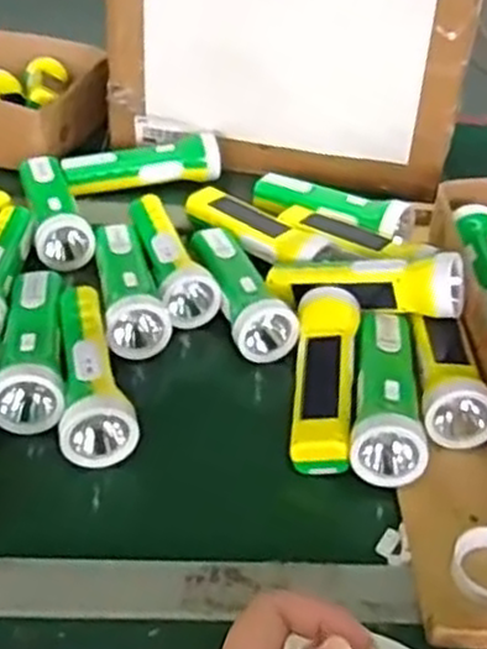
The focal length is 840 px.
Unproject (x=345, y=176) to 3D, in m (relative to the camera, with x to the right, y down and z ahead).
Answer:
(0.118, -0.172, 0.962)

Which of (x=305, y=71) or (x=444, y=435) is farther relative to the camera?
(x=305, y=71)

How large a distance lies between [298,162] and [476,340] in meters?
0.385

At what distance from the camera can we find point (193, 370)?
29.58 inches

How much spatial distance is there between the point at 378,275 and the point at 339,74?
0.301 meters

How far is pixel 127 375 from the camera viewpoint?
2.381ft

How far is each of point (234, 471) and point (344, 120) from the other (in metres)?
0.449

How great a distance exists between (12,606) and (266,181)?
51.3 cm

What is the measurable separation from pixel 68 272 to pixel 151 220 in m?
0.091

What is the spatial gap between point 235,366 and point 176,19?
1.272 ft

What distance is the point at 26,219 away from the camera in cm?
80.6

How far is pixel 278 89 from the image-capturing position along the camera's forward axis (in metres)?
0.925

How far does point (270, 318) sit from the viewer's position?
69.6 centimetres

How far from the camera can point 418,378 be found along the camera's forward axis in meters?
0.658

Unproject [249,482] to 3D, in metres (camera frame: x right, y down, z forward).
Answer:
(0.004, 0.121, 0.653)

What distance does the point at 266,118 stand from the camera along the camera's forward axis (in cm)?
95.1

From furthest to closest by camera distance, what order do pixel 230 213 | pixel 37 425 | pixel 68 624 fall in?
pixel 230 213
pixel 37 425
pixel 68 624

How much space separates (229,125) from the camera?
96.7 cm

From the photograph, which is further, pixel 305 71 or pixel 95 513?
pixel 305 71

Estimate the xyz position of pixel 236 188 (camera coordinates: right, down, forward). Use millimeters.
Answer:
(-8, -165, 1008)

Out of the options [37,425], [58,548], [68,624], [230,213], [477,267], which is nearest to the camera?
[68,624]

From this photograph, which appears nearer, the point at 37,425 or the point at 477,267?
the point at 37,425

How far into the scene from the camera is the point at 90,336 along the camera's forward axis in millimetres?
659
